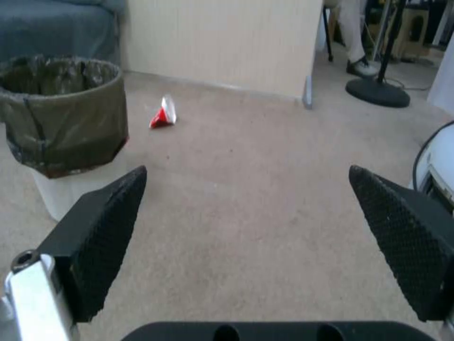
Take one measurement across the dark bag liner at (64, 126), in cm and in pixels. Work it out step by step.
Physical span ≈ 27.0 cm
Edges: (59, 57), (68, 174)
Apparent span = √((68 − 59)² + (174 − 57)²) = 117 px
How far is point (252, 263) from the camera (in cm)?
49.5
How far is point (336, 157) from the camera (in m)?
0.872
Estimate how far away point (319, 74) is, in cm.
182.6
